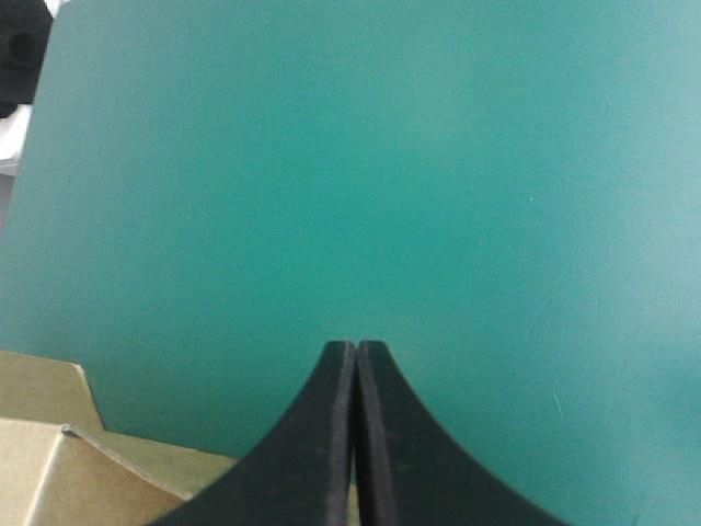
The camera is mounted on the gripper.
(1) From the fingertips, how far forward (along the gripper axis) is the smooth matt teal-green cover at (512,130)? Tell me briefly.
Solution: 19.0 centimeters forward.
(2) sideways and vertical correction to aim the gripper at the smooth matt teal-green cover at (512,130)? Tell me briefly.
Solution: Shift 8.5 centimeters to the right and 2.4 centimeters up.
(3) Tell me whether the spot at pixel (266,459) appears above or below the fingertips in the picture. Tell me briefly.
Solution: In the picture, the spot at pixel (266,459) is below the fingertips.
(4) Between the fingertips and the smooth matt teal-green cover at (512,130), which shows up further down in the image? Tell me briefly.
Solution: In the image, the fingertips appear further down.
